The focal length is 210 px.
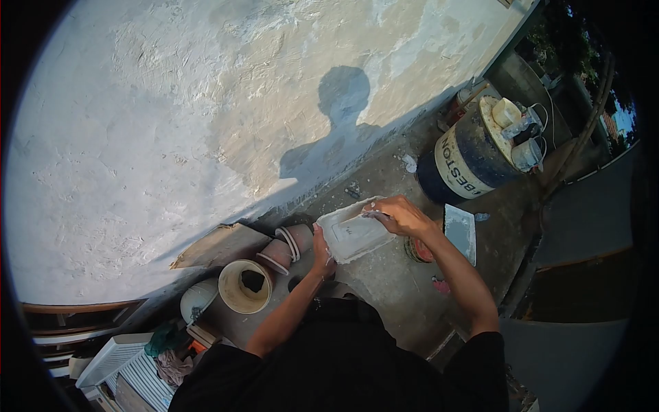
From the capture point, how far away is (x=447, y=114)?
6.604ft

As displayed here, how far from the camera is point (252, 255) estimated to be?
50.49 inches

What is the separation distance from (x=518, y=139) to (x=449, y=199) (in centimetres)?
77.3

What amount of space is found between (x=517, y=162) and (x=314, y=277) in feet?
4.064

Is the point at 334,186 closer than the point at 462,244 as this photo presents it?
No

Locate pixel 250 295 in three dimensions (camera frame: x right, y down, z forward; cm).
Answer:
(-54.8, 63.3, 134.0)

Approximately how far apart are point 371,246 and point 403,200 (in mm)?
156

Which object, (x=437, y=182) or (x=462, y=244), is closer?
(x=462, y=244)

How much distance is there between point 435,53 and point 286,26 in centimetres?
83.9

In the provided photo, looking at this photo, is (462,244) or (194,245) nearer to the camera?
(194,245)

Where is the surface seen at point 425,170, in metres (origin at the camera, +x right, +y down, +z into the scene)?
(0.825, -0.306, 1.626)

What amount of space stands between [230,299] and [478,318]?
1.215 metres

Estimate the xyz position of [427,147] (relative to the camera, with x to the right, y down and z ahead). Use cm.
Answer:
(97.0, -57.7, 182.2)

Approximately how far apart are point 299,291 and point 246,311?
2.663ft

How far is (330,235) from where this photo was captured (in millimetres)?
497

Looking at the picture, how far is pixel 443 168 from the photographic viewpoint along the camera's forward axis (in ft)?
4.478

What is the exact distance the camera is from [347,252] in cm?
48.8

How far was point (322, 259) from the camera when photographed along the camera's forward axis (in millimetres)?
442

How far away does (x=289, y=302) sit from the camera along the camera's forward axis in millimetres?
413

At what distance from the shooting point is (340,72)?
500 mm

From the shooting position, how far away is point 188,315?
0.921 m

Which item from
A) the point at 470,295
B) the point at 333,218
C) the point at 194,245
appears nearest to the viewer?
the point at 470,295

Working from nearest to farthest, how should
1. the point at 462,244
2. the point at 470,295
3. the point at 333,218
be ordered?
the point at 470,295, the point at 333,218, the point at 462,244
